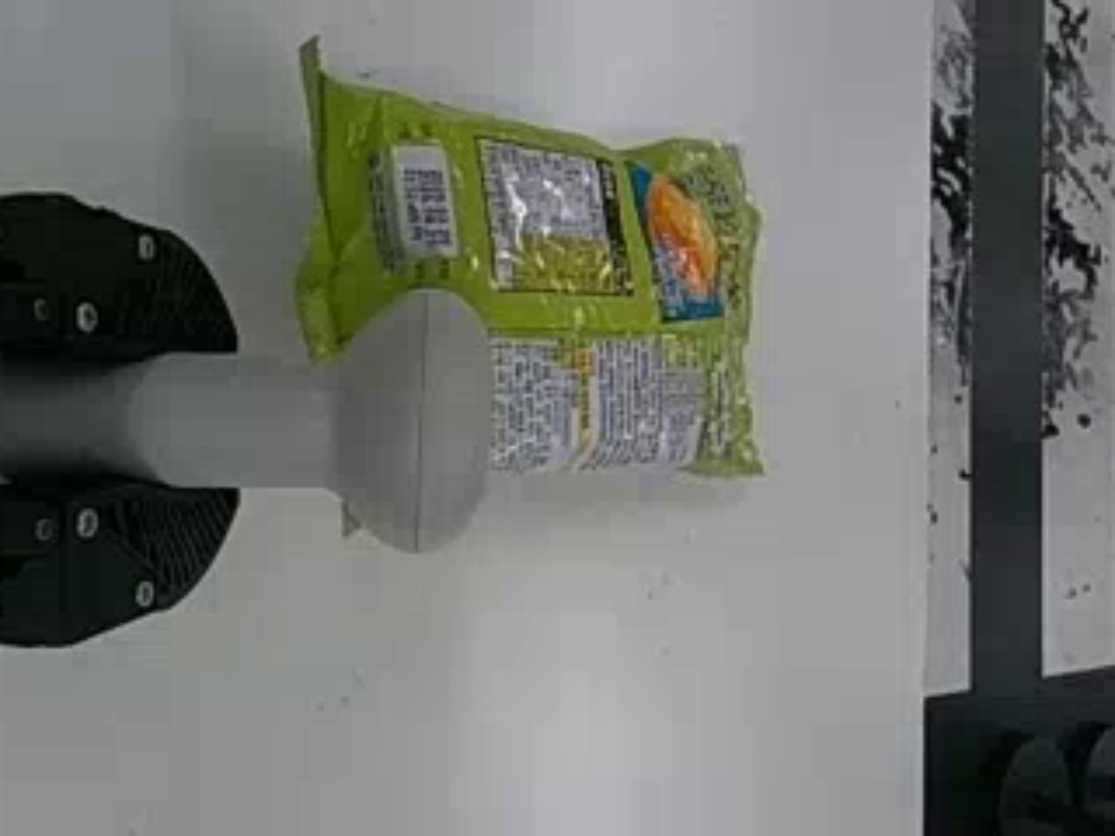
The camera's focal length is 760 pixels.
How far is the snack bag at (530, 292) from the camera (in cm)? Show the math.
Actual span ≈ 13.2 cm
Opposite edges: (525, 472), (535, 127)
Apparent span = sqrt((535 - 525)^2 + (472 - 127)^2) = 345 px
Distance from the camera = focal length * actual span / apparent span = 760 * 13.2 / 345 = 29.1 cm
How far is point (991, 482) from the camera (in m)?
1.823
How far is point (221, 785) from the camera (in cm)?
27.7
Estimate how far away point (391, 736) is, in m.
0.307
